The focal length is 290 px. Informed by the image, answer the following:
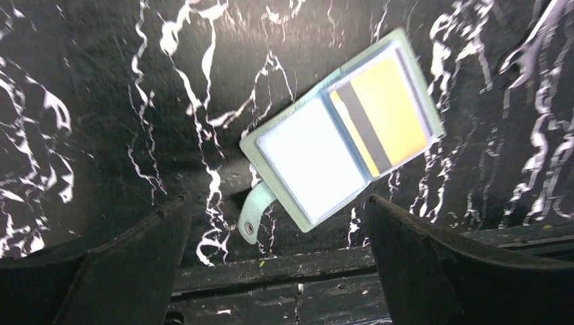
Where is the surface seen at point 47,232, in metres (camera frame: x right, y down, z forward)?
(-0.174, 0.050, 0.215)

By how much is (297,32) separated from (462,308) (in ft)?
0.658

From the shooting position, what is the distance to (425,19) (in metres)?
0.238

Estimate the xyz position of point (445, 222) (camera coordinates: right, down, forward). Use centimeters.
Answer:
(17.6, 6.1, 31.3)

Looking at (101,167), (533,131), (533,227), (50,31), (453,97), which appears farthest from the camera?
(533,227)

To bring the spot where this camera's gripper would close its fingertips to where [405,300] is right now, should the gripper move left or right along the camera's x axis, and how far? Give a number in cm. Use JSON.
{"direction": "right", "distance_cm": 4.6}

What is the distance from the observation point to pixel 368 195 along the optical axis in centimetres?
27.6

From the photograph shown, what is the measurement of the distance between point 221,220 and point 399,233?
0.557ft

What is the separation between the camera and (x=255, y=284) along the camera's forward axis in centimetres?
27.8

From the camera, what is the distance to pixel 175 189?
0.229 meters

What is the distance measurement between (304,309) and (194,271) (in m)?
0.124

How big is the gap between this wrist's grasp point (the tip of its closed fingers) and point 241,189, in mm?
98

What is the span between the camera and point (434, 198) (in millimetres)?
299

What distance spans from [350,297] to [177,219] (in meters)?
0.250

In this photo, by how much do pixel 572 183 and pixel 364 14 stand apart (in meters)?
0.339

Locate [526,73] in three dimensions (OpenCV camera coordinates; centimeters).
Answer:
(23.3, -8.8, 27.6)

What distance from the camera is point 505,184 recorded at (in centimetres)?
31.9

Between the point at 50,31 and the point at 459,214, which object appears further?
the point at 459,214

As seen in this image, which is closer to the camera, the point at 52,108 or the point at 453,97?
the point at 52,108

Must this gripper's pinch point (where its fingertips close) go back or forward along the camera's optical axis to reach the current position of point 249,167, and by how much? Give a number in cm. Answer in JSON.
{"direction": "forward", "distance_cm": 9.0}

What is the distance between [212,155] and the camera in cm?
22.8

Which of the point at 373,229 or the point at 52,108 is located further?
the point at 52,108

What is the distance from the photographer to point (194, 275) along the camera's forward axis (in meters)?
0.258

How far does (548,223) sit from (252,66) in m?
0.409

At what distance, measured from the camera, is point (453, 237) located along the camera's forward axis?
8.9 cm

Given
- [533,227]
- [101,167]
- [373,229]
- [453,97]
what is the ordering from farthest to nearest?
[533,227] → [453,97] → [101,167] → [373,229]

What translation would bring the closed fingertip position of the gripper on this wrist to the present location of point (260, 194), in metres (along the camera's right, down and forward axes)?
(-0.015, 0.007, 0.094)
